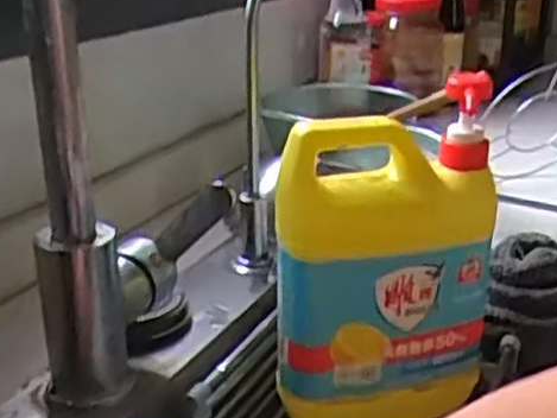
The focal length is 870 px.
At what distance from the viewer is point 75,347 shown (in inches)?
20.28

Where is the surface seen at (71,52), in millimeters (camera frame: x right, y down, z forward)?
(-105, -79, 469)

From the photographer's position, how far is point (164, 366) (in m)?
0.580

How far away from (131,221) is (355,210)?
1.199 feet

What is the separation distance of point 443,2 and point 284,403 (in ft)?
2.418

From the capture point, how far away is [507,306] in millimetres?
610

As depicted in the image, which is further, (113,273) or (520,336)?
(520,336)

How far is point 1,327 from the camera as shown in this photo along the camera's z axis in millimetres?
612

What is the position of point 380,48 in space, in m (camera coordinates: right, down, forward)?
(0.131, -0.205, 1.116)

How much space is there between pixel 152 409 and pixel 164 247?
4.03 inches

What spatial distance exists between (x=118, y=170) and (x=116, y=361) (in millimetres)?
336

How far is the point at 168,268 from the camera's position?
0.560 m

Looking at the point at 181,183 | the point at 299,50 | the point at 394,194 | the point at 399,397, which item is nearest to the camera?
the point at 394,194

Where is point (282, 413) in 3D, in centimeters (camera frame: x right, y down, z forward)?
(0.2, 14.3, 60.5)

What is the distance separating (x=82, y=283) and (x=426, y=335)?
8.85 inches

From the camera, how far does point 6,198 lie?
2.697 ft

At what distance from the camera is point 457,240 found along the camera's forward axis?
1.833ft

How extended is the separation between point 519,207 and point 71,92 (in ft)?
1.407

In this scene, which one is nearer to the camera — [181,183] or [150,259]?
[150,259]

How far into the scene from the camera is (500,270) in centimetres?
62.1

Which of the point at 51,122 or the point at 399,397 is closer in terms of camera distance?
the point at 51,122

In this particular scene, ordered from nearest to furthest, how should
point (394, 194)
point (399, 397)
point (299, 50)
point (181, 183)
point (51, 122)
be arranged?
point (51, 122) < point (394, 194) < point (399, 397) < point (181, 183) < point (299, 50)

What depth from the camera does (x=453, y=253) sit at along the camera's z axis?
561mm
